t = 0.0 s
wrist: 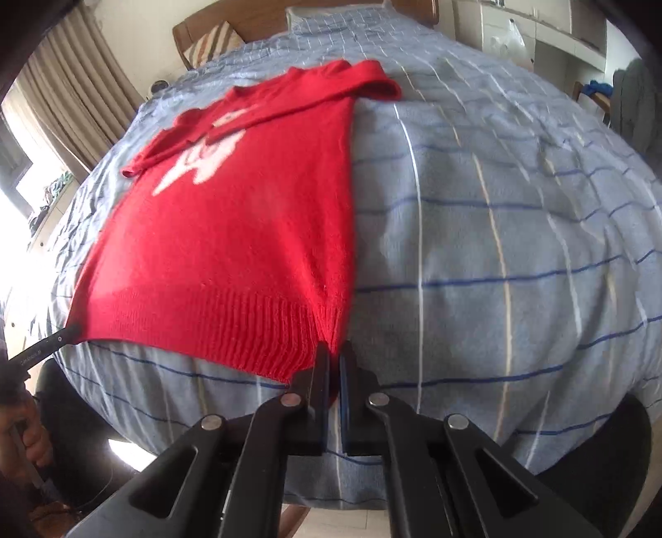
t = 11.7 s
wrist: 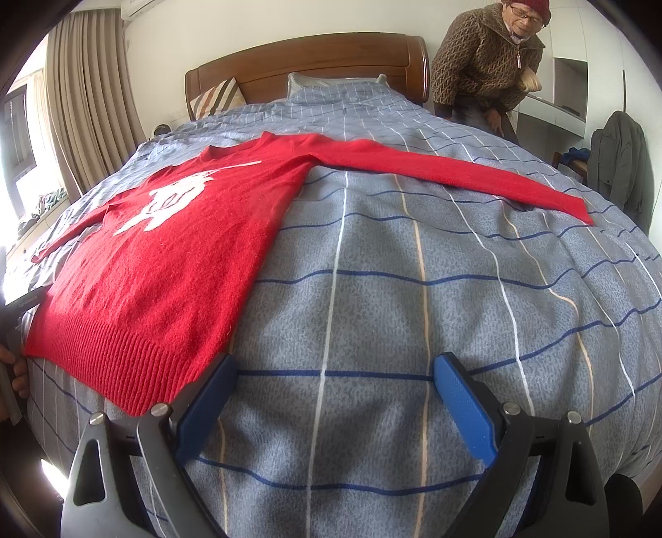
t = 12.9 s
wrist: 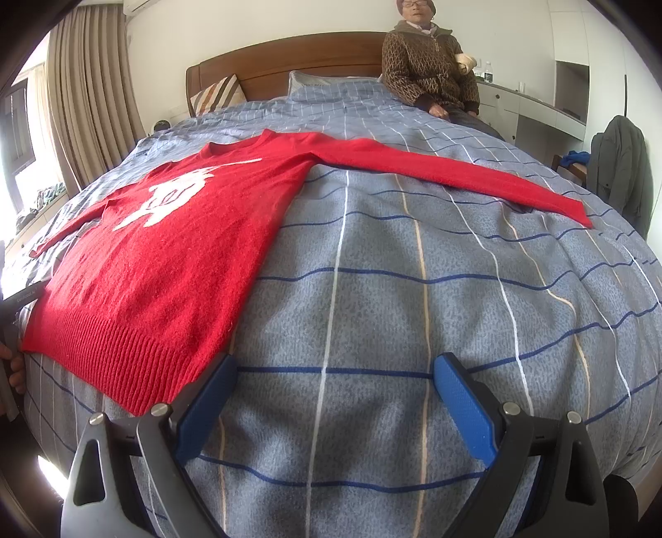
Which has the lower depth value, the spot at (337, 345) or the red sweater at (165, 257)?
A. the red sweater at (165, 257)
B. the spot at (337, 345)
B
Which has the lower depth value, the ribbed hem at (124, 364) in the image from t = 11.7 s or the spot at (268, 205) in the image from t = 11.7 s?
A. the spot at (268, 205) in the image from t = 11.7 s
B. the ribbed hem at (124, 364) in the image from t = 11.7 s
B
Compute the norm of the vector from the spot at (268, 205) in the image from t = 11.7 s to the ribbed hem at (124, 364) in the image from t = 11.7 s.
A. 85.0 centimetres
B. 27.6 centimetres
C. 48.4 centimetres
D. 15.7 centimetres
D
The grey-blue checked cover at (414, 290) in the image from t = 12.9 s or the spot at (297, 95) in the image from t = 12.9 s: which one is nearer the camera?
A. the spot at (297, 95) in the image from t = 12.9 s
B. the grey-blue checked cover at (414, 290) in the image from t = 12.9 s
B
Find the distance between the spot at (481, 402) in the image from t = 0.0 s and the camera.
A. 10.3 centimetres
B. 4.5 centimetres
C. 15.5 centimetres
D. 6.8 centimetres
A
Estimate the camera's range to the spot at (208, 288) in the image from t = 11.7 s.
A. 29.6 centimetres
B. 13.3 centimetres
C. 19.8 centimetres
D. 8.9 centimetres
B
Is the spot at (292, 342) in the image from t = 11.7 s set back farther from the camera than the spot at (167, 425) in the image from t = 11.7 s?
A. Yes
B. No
A
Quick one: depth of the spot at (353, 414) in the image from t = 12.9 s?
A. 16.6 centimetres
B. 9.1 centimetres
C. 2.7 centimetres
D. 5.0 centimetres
B
